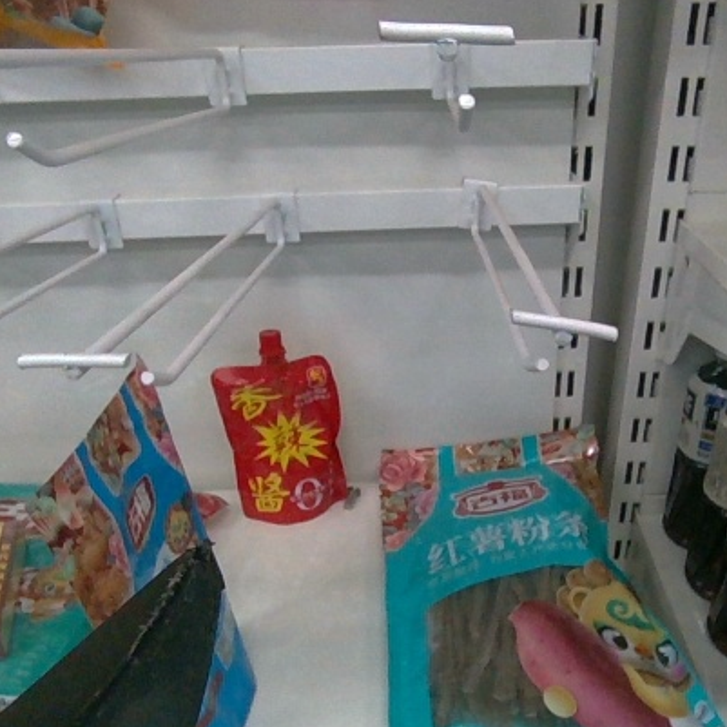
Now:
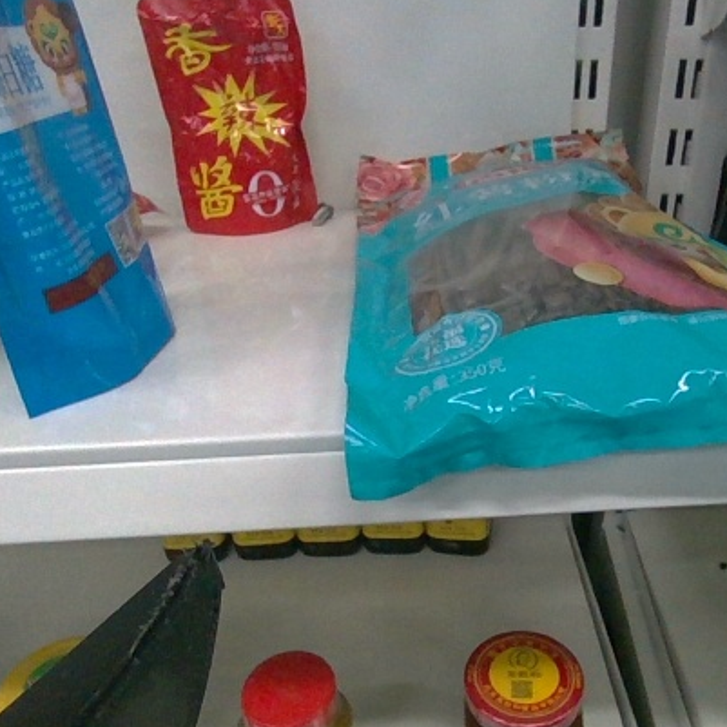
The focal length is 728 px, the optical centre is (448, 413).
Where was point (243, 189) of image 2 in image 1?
[290, 493]
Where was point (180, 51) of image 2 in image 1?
[243, 403]
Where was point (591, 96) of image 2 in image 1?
[569, 395]
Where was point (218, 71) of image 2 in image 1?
[272, 413]
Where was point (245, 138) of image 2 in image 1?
[293, 458]
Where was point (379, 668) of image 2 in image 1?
out of view
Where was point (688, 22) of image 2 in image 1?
[646, 345]
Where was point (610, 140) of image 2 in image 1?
[584, 434]
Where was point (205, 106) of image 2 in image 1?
[261, 438]
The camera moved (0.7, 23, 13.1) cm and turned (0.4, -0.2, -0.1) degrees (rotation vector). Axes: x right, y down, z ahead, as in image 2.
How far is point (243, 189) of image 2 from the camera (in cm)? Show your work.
In image 1: (290, 493)
Lens distortion: small
Without the rotation = (290, 493) rotated by (-0.4, 0.2, 0.1) degrees = (292, 498)
Disparity in y = 498 − 189 = 309 px
Pixels from centre = 498 − 413 = 85 px
Depth = (focal length × move down − pixels from centre × move ahead) ÷ disparity = (728 × 23 − 85 × 13.1) ÷ 309 = (16744 − 1113.5) ÷ 309 = 15630.5 ÷ 309 = 50.6 cm
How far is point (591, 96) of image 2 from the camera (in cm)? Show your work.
In image 1: (569, 395)
Lens distortion: small
Without the rotation = (569, 395) rotated by (-0.4, 0.2, 0.1) degrees = (572, 400)
Disparity in y = 400 − 96 = 304 px
Pixels from centre = 400 − 413 = -13 px
Depth = (focal length × move down − pixels from centre × move ahead) ÷ disparity = (728 × 23 − (-13) × 13.1) ÷ 304 = (16744 − (-170.3)) ÷ 304 = 16914.3 ÷ 304 = 55.6 cm
